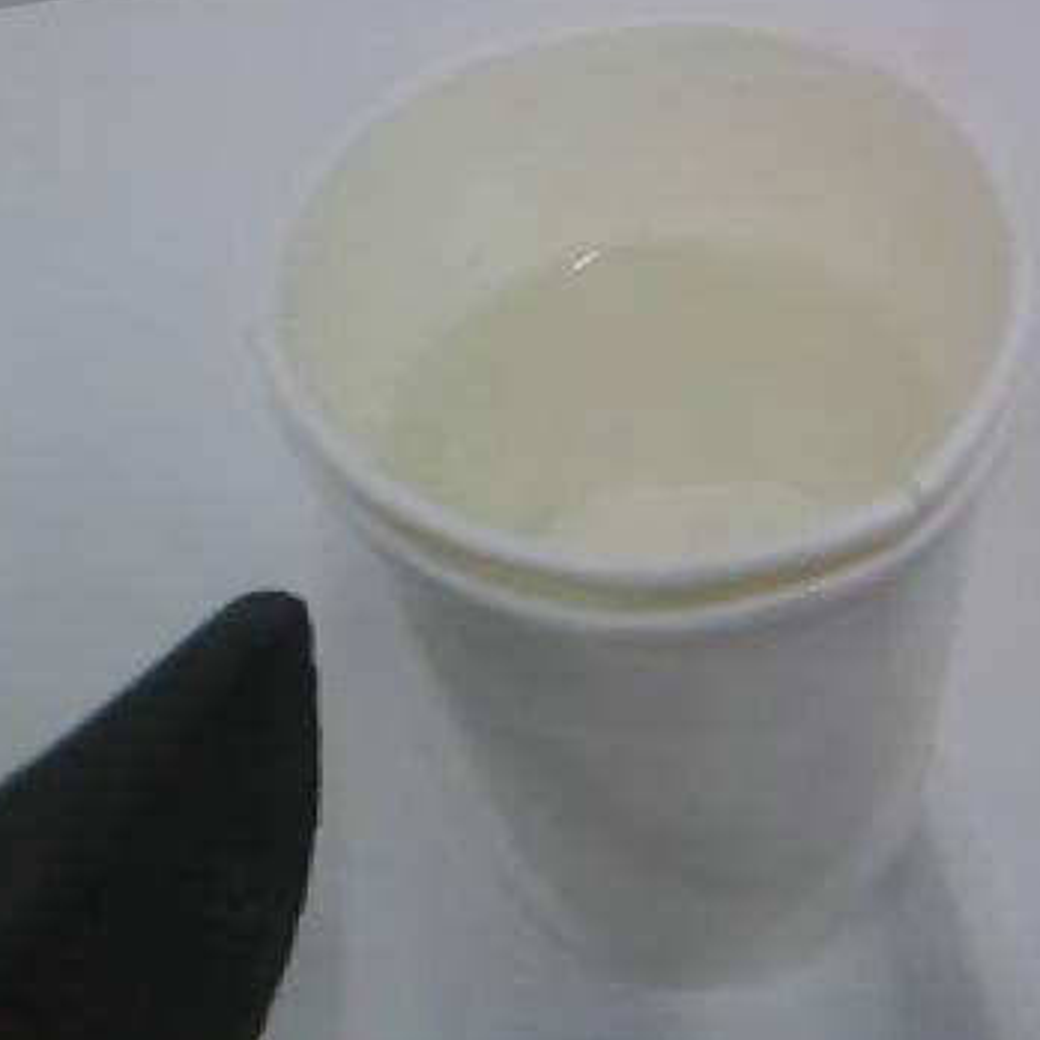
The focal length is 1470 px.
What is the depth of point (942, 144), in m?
0.287
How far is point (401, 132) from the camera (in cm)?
15.4
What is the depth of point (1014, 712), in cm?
19.3
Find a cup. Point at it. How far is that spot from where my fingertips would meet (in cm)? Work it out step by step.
Where the fingertips would meet: at (709, 700), depth ≈ 12.0 cm
Cup: at (691, 727), depth ≈ 12.8 cm
Forward = object depth - fingertip depth = 12.8 - 12.0 = 0.8 cm
Right of the fingertips ≈ -0.1 cm
Down from the fingertips ≈ 0.4 cm
Total distance = sqrt(forward^2 + right^2 + down^2) = sqrt(0.8^2 + (-0.1)^2 + 0.4^2) = 0.9 cm
